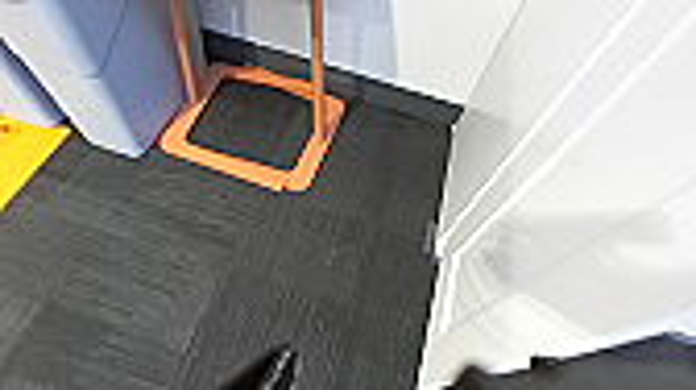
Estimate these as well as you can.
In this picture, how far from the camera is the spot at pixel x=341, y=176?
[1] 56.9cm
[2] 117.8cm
2
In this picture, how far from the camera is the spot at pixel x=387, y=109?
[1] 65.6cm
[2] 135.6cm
2
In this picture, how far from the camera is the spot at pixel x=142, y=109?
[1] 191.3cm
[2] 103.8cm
2
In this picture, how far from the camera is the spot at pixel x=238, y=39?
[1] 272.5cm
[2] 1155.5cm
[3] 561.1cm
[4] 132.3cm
4
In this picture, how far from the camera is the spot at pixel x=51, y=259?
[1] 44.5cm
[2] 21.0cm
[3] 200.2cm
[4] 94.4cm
4
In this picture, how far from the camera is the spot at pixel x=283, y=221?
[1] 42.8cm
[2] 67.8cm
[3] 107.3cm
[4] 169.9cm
3
